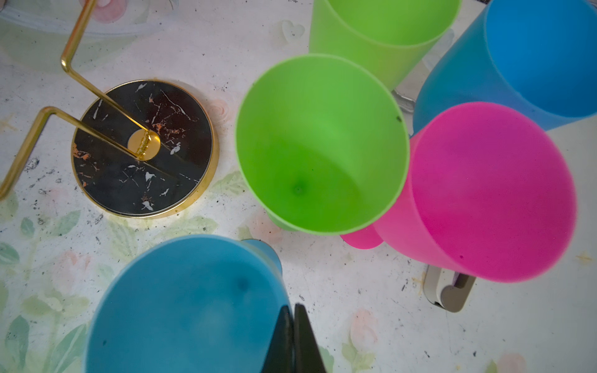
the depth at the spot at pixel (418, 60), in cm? Roughly 12.6 cm from the viewpoint.
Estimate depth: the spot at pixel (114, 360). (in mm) Close to 86 mm.
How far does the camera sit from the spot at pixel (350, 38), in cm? 11.2 cm, roughly.
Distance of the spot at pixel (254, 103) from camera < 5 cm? no
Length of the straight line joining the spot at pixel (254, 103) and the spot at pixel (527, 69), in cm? My estimate is 20.8 cm.
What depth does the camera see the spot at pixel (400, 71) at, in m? Maybe 0.130 m.
